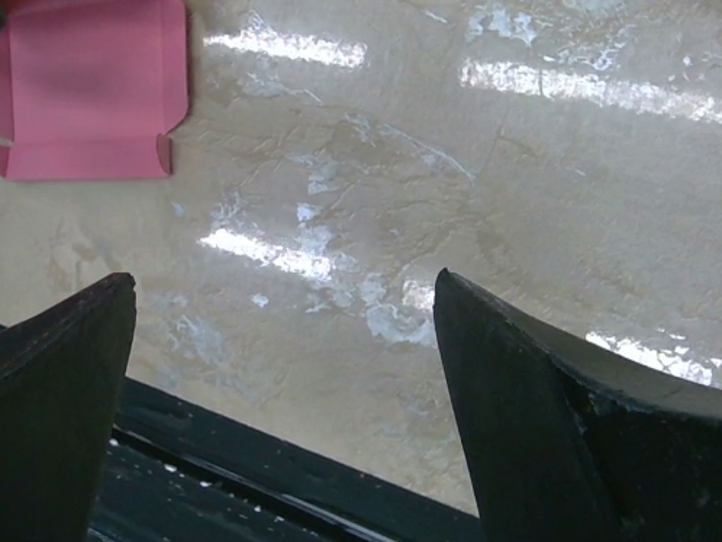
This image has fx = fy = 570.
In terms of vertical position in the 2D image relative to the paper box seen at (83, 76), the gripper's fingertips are further down.
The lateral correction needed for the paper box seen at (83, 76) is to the left.
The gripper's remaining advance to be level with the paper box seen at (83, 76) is 198 millimetres.
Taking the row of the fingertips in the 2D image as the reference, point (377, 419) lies below it.
